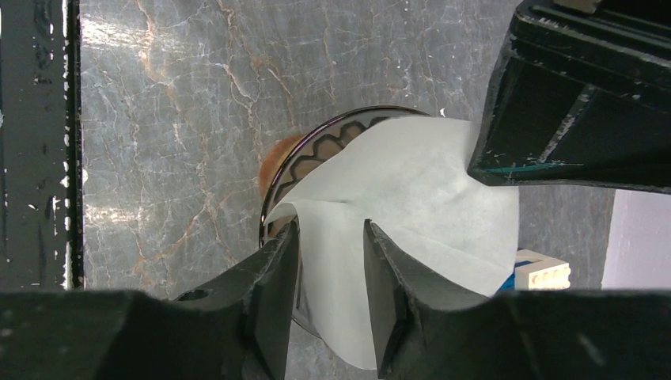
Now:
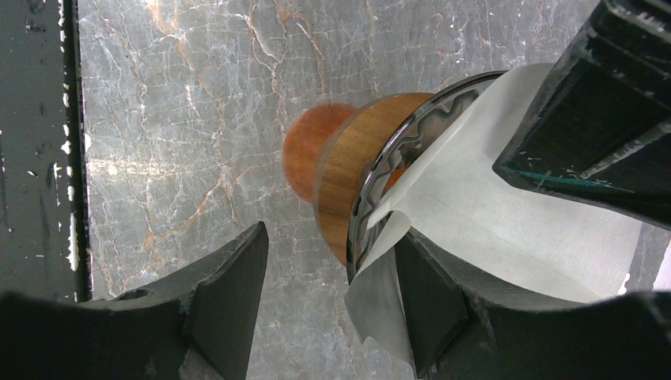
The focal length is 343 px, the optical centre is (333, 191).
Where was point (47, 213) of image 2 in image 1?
[44, 243]
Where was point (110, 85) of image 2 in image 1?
[106, 125]
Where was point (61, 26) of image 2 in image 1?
[65, 78]
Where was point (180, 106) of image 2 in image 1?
[169, 141]
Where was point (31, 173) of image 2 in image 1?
[31, 206]
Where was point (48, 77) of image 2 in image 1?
[52, 121]
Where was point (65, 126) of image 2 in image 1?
[65, 163]
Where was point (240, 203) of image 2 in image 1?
[224, 226]
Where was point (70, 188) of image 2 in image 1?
[67, 218]
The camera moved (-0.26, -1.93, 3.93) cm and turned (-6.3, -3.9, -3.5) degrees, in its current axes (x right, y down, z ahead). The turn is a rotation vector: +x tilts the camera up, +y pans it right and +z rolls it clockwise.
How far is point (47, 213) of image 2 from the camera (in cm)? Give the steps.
Same point in image 1: (44, 243)
Lens distortion: small
Without the rotation = (44, 243) rotated by (6.3, 3.9, 3.5) degrees = (82, 187)
Parallax in x = 82 − 47 = 35 px
Pixels from centre = 82 − 333 = -251 px
Depth = (focal length × move right − pixels from centre × move ahead) / parallax = (343 × (-0.26) − (-251) × 3.93) / 35 = (-89.18 − (-986.43)) / 35 = 897.25 / 35 = 25.6 cm
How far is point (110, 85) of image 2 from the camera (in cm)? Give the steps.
Same point in image 1: (106, 125)
Lens distortion: small
Without the rotation = (106, 125) rotated by (6.3, 3.9, 3.5) degrees = (138, 75)
Parallax in x = 138 − 110 = 28 px
Pixels from centre = 138 − 333 = -195 px
Depth = (focal length × move right − pixels from centre × move ahead) / parallax = (343 × (-0.26) − (-195) × 3.93) / 28 = (-89.18 − (-766.35)) / 28 = 677.17 / 28 = 24.2 cm
